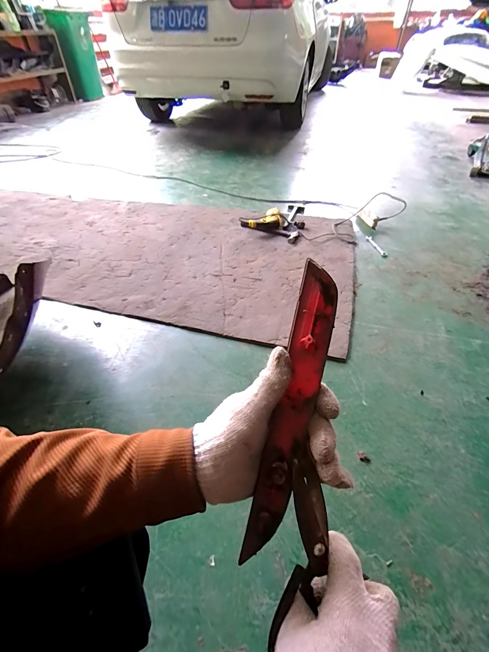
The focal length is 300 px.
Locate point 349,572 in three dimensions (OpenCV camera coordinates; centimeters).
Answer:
(9.0, 21.2, 25.9)

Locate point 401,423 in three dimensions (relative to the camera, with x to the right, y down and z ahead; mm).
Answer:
(441, 273, 848)

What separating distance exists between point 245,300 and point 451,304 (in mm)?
816

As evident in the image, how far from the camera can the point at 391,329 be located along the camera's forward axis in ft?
3.65

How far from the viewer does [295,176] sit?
7.501 ft

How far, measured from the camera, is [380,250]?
148.4 centimetres

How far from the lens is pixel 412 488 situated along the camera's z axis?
2.383ft

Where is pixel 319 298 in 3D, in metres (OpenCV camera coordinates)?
(0.073, -0.026, 0.294)

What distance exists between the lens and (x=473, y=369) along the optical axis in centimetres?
96.8

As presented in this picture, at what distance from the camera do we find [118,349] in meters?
1.06

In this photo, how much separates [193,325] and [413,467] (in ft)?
2.64

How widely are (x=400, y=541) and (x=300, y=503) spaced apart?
0.54 metres

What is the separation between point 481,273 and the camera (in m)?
1.32

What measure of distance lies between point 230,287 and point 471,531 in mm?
1045

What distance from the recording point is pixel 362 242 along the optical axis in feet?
5.00

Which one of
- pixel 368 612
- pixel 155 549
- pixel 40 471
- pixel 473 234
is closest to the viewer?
pixel 368 612

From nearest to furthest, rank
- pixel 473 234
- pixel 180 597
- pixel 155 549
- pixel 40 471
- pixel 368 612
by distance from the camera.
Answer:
pixel 368 612 < pixel 40 471 < pixel 180 597 < pixel 155 549 < pixel 473 234

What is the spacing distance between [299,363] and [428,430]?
2.428ft

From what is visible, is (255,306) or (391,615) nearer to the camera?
(391,615)

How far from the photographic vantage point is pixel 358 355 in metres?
1.02

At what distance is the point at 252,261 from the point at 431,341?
80.7 centimetres

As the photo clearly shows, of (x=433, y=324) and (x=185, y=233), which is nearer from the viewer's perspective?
(x=433, y=324)

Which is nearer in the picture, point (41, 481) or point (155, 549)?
point (41, 481)
